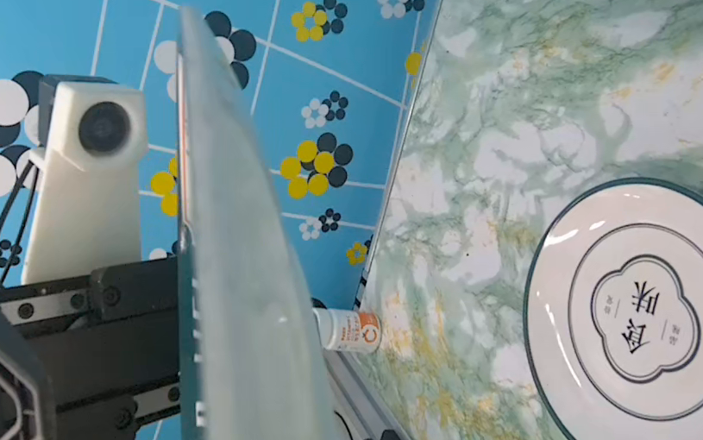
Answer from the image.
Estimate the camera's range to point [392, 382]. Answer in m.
Around 0.670 meters
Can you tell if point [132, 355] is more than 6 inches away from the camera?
Yes
